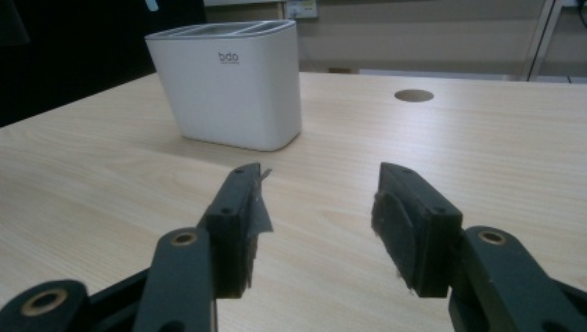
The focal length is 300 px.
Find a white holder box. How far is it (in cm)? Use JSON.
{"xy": [227, 67], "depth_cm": 26.1}
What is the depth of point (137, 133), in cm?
37.8
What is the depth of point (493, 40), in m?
1.28
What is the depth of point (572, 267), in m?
0.16
